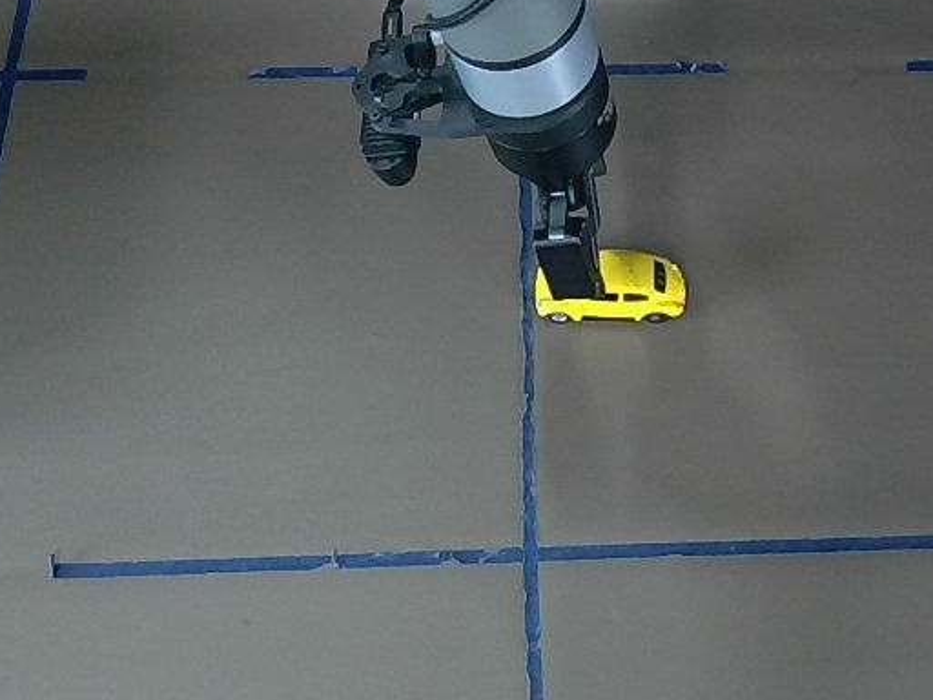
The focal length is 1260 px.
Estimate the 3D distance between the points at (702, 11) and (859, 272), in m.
0.262
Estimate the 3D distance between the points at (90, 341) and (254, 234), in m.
0.138
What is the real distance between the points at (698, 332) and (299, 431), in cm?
28.9
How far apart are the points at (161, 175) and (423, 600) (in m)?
0.386
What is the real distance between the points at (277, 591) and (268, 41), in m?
0.453
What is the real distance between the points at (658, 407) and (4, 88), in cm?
56.3
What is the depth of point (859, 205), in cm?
96.0
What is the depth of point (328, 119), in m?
0.965
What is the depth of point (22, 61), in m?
0.974
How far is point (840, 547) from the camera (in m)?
0.847
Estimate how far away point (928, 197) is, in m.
0.963
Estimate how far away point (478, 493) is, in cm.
84.9
